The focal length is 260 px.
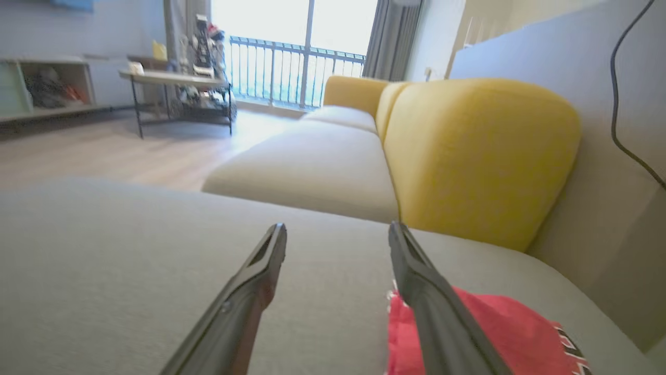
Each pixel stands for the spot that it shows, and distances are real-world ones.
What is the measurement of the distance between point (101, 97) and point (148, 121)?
1.381ft

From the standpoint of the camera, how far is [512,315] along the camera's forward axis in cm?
22.2

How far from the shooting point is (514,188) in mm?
568

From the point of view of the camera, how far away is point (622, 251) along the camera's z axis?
0.43 m

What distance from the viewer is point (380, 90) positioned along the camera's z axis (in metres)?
2.67

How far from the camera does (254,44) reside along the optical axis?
3.73 meters

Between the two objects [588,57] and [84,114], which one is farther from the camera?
[84,114]

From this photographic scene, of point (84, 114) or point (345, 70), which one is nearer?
point (84, 114)

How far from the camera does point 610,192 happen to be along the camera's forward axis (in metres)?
0.46

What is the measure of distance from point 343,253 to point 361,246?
1.58 inches

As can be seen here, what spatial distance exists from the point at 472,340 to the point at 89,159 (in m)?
2.12

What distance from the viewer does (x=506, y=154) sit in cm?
54.3

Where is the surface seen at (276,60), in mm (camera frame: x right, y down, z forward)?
(-849, -2207, 3782)

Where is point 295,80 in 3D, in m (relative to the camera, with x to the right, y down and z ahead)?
(-0.574, -1.941, 3.870)

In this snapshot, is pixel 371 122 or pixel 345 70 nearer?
pixel 371 122

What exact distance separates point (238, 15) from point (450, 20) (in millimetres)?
3261

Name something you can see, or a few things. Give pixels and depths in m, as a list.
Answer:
- garment [499, 328]: 0.212 m

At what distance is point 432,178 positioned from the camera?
1.994 ft
